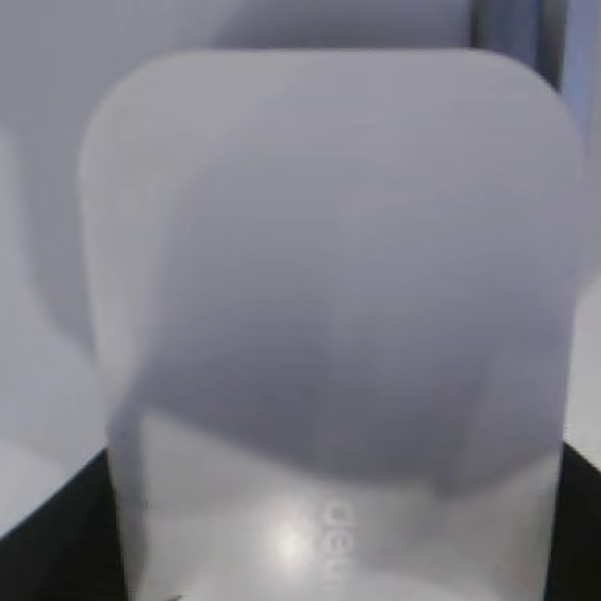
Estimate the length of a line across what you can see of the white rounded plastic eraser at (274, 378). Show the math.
Physical size ≈ 5.9 cm
Opposite edges: (103, 378), (566, 378)
Size in the image = 566 - 103 = 463 px
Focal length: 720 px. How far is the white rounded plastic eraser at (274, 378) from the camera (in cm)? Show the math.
Distance from the camera = focal length * physical size / size in the image = 720 * 5.9 / 463 = 9.2 cm
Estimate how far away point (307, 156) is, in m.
0.084
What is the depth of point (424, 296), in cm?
8.9
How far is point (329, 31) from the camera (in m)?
0.107
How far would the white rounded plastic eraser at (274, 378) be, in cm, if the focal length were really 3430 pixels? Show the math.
Distance from the camera = focal length * physical size / size in the image = 3430 * 5.9 / 463 = 43.7 cm
